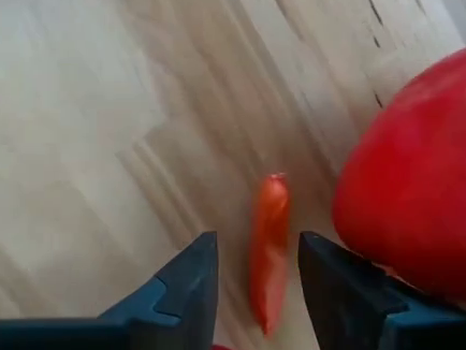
### If the picture were reflected across its vertical centre line, is the red pepper at <462, 185> then to the right or left of the thin orange chilli?
left

### With equal real widths, which would appear narrower in the image: the thin orange chilli or the red pepper at <462, 185>?
the thin orange chilli

### Suppose I flip the picture like a mirror. Where does the red pepper at <462, 185> land relative to the thin orange chilli: left or right?
left

### If the items were numbered upward starting from the bottom of the picture, which of the red pepper at <462, 185> or the thin orange chilli gets the larger number?
the red pepper

### For a time-of-flight sensor at the lens, would the thin orange chilli or the red pepper at <462, 185> return its echo earlier? Answer the thin orange chilli or the red pepper at <462, 185>.
the red pepper

